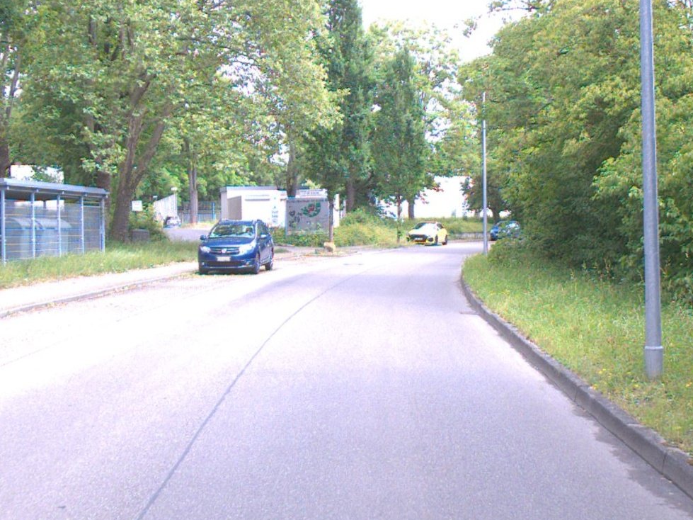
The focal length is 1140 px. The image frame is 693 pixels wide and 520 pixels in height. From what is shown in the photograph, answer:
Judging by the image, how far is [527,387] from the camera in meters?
11.1

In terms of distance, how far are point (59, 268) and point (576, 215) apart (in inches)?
546

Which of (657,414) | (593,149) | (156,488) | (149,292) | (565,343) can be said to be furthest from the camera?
(149,292)

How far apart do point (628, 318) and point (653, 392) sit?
5.35 metres

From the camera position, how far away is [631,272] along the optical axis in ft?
68.7

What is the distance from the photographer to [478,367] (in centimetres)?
1271

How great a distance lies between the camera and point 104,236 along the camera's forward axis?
133 ft

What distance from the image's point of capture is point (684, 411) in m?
8.58

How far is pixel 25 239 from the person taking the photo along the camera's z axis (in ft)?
110

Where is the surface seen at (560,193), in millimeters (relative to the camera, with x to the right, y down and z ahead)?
(5570, -1658, 29545)

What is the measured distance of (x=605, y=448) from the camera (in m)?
8.18

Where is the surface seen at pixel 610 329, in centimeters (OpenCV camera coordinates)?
(303, 75, 1309)

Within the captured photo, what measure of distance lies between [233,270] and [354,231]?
119ft

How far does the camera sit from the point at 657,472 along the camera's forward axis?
24.1 feet

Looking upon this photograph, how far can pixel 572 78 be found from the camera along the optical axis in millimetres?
21866

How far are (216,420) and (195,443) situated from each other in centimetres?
92

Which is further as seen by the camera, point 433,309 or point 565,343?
point 433,309

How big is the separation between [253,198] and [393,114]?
1471cm

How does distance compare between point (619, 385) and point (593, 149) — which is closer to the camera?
point (619, 385)

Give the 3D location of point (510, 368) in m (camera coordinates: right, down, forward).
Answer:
(1.82, 1.14, 12.69)

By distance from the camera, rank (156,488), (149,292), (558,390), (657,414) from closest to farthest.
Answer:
1. (156,488)
2. (657,414)
3. (558,390)
4. (149,292)

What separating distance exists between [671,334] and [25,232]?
81.1ft
